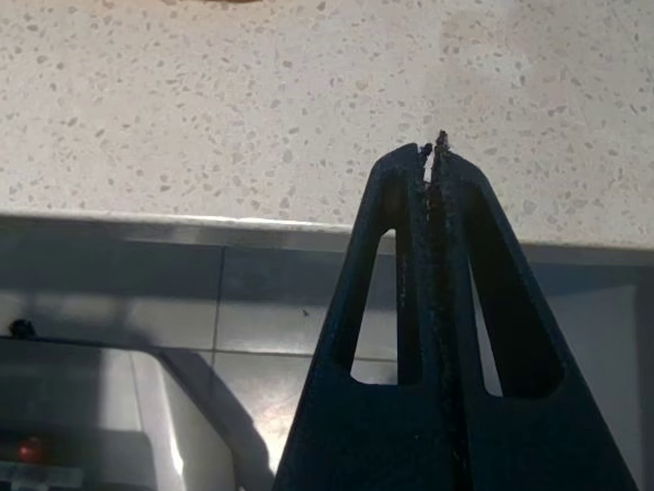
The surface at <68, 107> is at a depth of 28.3 cm.
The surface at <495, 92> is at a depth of 28.4 cm.
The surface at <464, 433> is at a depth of 8.1 cm.
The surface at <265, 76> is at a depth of 28.5 cm.
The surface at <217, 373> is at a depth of 112.1 cm.
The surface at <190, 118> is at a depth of 28.1 cm.
